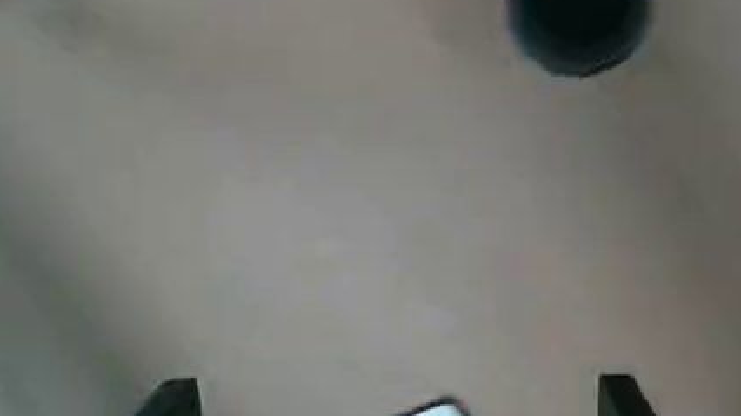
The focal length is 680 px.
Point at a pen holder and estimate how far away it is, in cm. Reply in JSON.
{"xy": [580, 4], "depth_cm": 49.7}
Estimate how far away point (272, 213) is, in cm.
62.4
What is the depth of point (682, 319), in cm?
56.6
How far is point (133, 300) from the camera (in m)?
0.690
